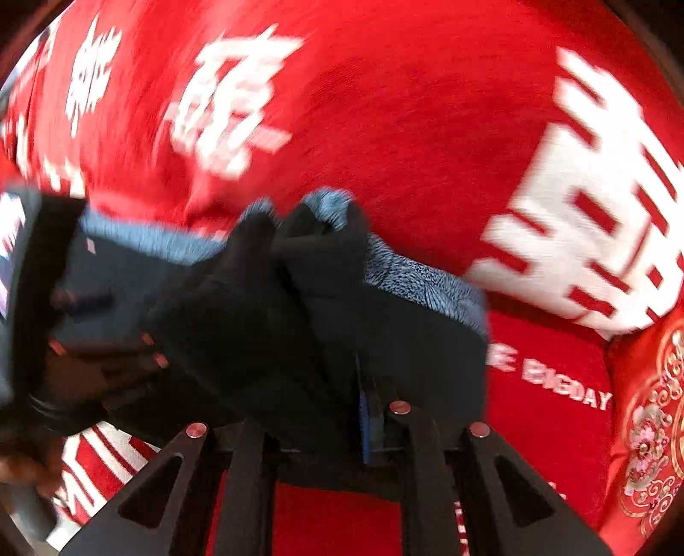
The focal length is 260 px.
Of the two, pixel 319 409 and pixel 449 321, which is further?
pixel 449 321

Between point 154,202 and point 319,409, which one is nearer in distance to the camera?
point 319,409

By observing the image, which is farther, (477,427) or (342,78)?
(342,78)

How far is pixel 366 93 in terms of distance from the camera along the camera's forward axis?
15.3cm

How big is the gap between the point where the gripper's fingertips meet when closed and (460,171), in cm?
16.1

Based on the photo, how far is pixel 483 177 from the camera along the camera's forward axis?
169mm

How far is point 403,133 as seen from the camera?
0.166 m

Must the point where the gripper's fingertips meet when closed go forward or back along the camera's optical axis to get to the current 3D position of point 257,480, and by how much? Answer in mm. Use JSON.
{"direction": "back", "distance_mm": 82}

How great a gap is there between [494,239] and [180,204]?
327mm

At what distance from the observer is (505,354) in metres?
0.199

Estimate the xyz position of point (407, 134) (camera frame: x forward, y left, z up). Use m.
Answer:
(0.166, -0.050, 0.113)

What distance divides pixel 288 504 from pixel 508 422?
7.24 inches

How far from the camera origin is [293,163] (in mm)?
201

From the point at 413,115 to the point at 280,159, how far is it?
0.115 m

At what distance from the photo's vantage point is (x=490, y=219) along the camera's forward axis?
0.615ft

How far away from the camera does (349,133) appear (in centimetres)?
17.6

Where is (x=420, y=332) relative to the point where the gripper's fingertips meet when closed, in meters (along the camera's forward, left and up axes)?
(0.008, -0.043, 0.013)

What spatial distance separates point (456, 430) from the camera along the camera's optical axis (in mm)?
67

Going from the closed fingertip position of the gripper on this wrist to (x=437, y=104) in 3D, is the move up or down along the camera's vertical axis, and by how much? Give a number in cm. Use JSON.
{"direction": "up", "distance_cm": 16.7}

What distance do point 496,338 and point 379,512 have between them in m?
0.177

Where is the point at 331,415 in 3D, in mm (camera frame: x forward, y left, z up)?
(83, 3, -44)

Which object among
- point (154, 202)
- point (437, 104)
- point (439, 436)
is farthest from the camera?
point (154, 202)

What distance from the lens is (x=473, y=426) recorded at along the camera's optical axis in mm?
63

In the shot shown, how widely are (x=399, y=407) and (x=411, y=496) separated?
0.035 m

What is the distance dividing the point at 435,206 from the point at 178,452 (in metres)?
0.218

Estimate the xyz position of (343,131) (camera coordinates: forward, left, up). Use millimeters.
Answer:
(176, -3, 120)

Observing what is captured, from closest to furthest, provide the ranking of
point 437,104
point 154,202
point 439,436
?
point 439,436
point 437,104
point 154,202
